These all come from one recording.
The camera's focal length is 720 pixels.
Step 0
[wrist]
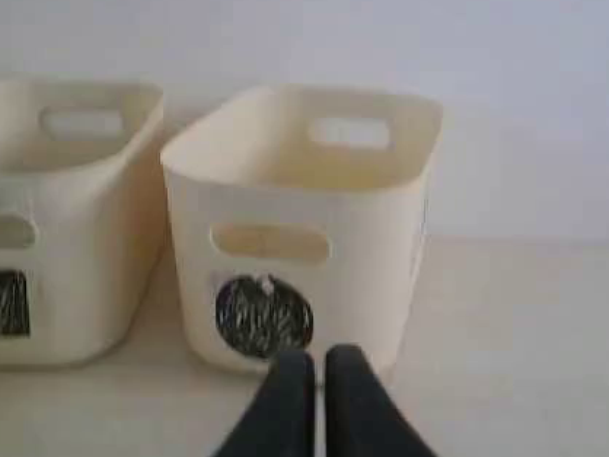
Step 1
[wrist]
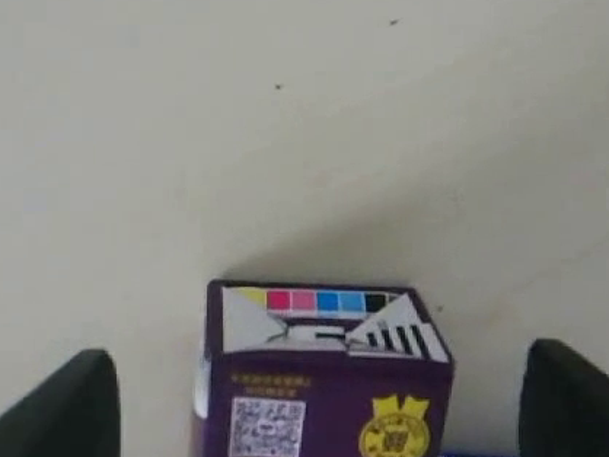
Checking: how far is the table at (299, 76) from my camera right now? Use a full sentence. Looking through the camera, the table at (299, 76) is about 14.7 cm away.
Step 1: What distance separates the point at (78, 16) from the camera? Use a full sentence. The distance between the lens and the point at (78, 16) is 13.9 cm.
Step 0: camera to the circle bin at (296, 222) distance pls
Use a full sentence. The distance between the lens and the circle bin at (296, 222) is 43.9 cm.
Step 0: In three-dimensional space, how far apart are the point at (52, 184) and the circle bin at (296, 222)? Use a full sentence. Measured point to point, the point at (52, 184) and the circle bin at (296, 222) are 15.1 cm apart.
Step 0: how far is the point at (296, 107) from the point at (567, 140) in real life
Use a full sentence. Measured in 3D, the distance from the point at (567, 140) to the point at (296, 107) is 24.8 cm.
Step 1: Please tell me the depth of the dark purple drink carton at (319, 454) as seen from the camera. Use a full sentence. Seen from the camera, the dark purple drink carton at (319, 454) lies at a depth of 14.2 cm.
